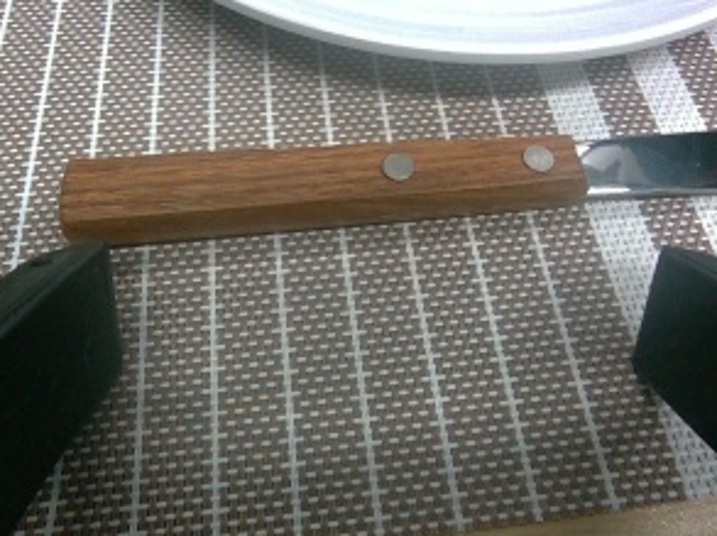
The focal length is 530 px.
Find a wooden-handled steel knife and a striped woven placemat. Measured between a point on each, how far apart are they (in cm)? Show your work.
Wooden-handled steel knife: pixel (324, 184), depth ≈ 9.7 cm
Striped woven placemat: pixel (299, 356), depth ≈ 9.5 cm
Gap in the image plane ≈ 3.1 cm
Depth gap = 9.7 - 9.5 = 0.2 cm
Total distance = sqrt(gap in the image plane^2 + depth gap^2) = sqrt(3.1^2 + 0.2^2) = 3.1 cm
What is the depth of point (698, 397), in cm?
7.4
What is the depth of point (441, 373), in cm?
9.4
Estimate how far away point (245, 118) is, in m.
0.12
